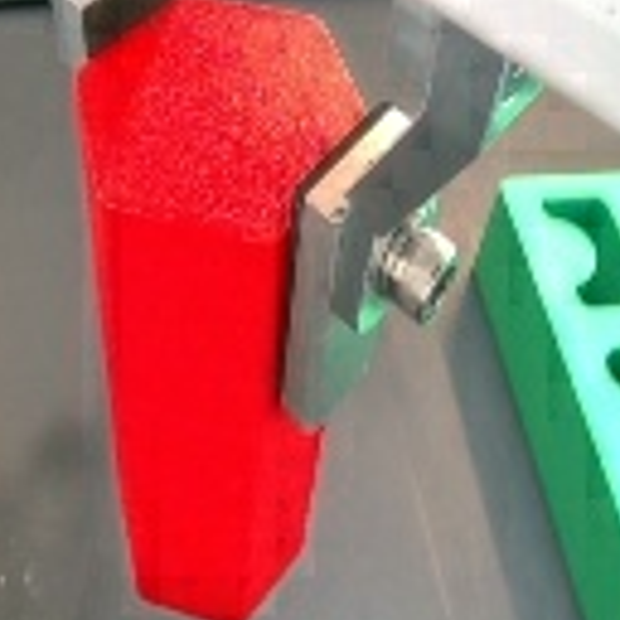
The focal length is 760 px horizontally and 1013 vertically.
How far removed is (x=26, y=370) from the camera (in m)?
0.395

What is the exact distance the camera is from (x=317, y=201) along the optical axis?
112 mm

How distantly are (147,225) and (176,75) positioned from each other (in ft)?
0.091

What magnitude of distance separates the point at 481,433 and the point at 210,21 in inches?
12.16

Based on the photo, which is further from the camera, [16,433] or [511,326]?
[511,326]

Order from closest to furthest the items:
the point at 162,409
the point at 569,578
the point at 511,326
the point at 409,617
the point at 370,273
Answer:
1. the point at 370,273
2. the point at 162,409
3. the point at 409,617
4. the point at 569,578
5. the point at 511,326

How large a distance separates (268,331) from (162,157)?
27mm

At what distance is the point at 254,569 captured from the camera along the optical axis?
165mm

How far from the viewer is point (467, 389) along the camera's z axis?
0.432 meters

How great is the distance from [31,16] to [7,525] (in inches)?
13.13

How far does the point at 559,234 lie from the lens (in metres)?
0.429

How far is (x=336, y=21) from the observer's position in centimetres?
60.4

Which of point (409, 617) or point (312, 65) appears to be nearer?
point (312, 65)

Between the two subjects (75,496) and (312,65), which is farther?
(75,496)

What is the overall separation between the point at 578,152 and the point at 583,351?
0.197 metres

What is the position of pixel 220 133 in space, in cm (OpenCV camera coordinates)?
(-1.5, -2.1, 12.5)

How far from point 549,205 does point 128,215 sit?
0.369m

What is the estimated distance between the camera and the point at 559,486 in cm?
38.8

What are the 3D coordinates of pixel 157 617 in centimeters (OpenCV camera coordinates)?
(-7.0, 10.6, 33.4)

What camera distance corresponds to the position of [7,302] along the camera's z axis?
417 mm

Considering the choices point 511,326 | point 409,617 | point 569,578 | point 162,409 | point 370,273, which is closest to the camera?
point 370,273

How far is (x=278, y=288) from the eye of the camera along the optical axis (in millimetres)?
119

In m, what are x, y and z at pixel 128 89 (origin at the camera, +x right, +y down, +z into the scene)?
(-0.031, -0.028, 0.130)
